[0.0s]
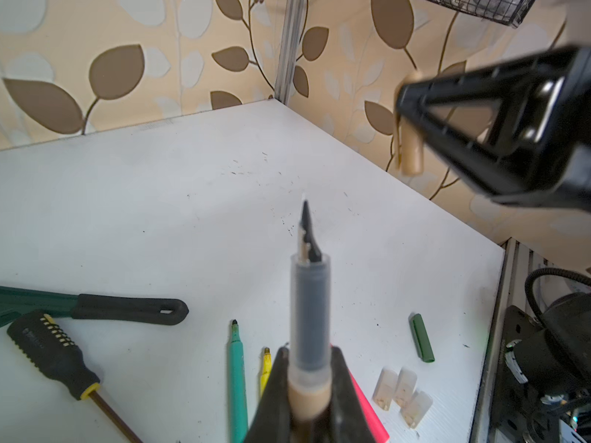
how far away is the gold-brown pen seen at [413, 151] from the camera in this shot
146 mm or so.

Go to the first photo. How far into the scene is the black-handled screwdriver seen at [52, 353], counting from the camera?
Somewhere near 224 mm.

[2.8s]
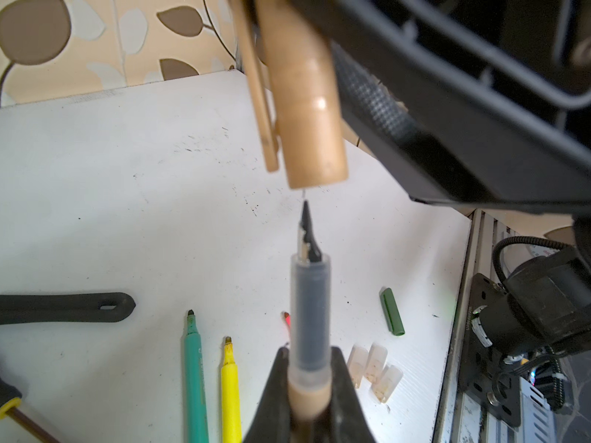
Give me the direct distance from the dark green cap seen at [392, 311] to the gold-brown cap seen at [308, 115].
Approximately 320 mm.

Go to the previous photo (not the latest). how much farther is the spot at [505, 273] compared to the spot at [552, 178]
337 mm behind.

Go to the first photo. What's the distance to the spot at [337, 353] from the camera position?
Around 78 mm.

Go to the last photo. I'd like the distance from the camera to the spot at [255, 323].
Close to 276 mm.

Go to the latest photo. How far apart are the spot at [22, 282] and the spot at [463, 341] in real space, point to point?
~496 mm

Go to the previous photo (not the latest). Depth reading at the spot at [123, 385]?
The camera is 238 mm from the spot at [123, 385].

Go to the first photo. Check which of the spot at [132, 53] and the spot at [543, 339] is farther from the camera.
The spot at [132, 53] is deeper.

